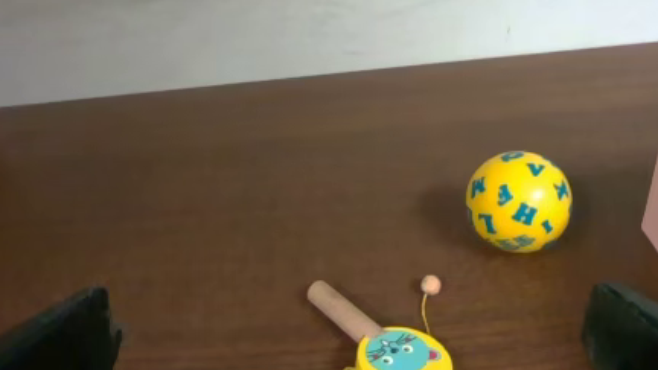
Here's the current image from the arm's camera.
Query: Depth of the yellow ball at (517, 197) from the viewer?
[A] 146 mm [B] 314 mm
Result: B
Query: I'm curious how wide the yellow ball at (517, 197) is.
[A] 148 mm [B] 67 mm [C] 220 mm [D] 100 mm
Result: B
